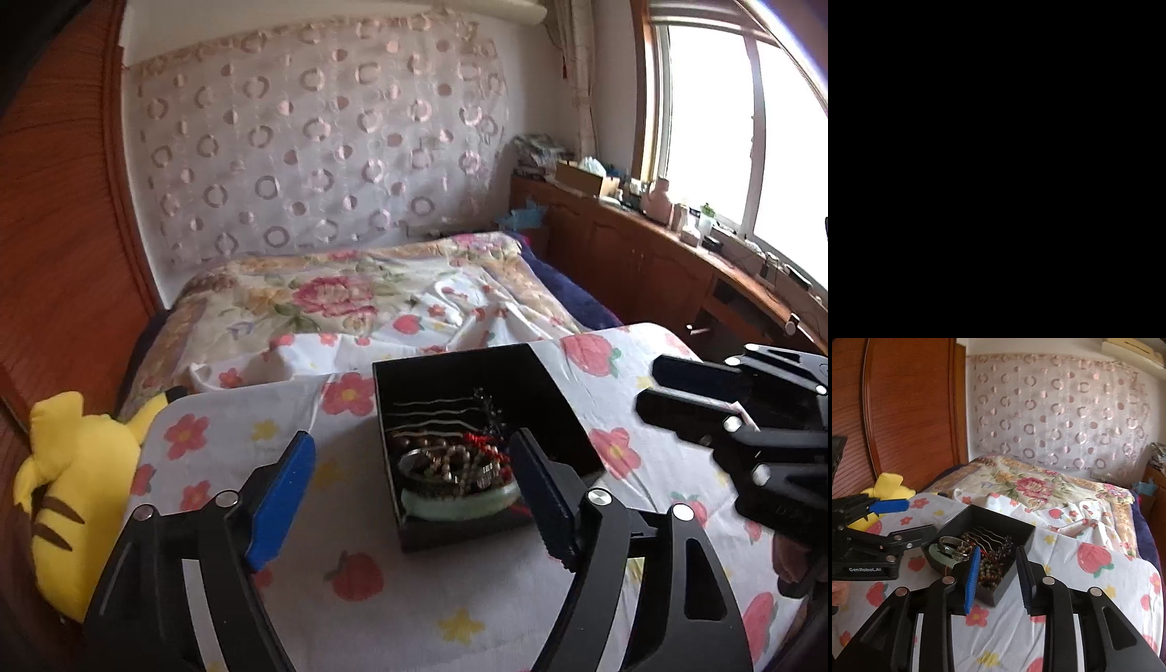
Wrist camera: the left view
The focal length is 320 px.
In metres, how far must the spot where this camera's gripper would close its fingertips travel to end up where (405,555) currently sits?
0.104

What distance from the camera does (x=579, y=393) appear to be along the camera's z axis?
11.06 inches

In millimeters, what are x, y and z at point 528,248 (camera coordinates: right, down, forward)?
(500, -448, 1276)

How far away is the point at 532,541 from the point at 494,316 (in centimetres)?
54.1

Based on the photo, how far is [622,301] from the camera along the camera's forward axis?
1289mm

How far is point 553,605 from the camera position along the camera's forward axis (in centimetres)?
13.7

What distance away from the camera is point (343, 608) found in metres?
0.143

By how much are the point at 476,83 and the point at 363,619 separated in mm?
2253

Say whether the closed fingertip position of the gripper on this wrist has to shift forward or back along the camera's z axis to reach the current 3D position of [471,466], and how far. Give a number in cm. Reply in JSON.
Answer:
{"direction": "forward", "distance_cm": 4.9}

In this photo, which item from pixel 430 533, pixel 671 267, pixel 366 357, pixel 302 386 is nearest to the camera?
pixel 430 533

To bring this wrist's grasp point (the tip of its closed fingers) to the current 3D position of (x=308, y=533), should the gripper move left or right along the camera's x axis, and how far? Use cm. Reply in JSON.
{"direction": "left", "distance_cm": 7.1}

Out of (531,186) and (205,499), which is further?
(531,186)

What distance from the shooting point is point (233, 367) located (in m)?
0.612

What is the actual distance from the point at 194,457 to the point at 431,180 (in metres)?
1.964

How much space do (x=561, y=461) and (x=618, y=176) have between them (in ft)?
6.427

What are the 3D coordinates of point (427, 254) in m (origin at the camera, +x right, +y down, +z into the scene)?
(0.059, -0.383, 1.213)

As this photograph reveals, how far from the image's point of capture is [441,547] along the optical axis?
0.177 metres

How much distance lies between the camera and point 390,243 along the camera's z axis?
78.06 inches

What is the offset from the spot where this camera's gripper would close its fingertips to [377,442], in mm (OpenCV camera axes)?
(-28, 36, 114)

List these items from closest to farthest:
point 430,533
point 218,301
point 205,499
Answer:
point 430,533
point 205,499
point 218,301

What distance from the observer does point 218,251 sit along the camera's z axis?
1.637 metres

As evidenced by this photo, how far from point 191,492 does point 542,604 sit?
269 mm

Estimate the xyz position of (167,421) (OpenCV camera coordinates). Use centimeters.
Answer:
(-25.1, 7.1, 24.8)

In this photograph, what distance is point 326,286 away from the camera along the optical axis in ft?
3.326

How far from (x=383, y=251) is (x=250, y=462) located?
3.705ft

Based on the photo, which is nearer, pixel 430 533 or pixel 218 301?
pixel 430 533

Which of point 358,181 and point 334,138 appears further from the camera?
point 358,181
